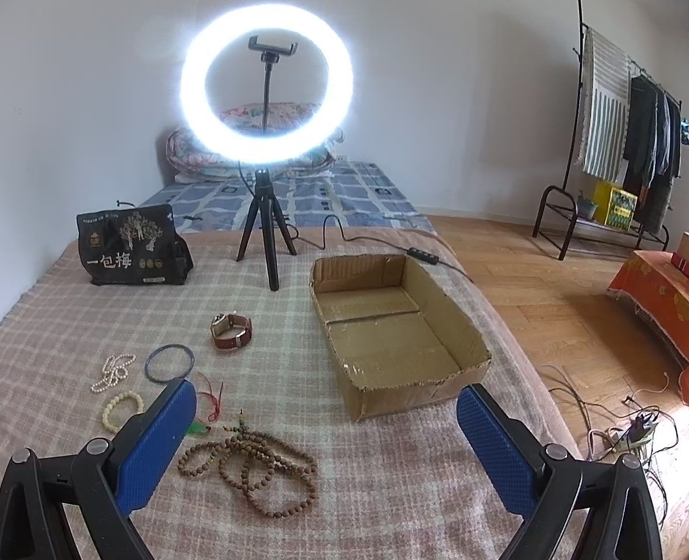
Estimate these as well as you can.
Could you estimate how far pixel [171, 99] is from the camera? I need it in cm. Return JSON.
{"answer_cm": 113.9}
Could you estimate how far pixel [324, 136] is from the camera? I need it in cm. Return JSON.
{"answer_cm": 47.1}
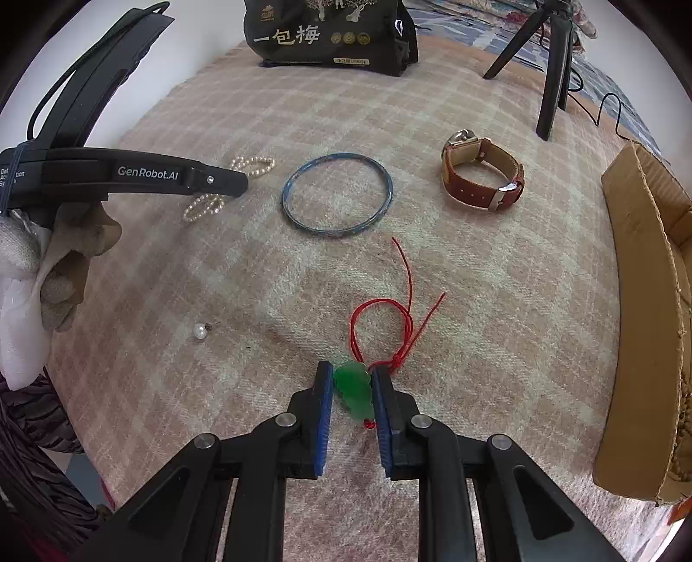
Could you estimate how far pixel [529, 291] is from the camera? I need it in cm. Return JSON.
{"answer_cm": 12.4}
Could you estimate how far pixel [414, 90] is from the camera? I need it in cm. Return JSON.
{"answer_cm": 19.9}
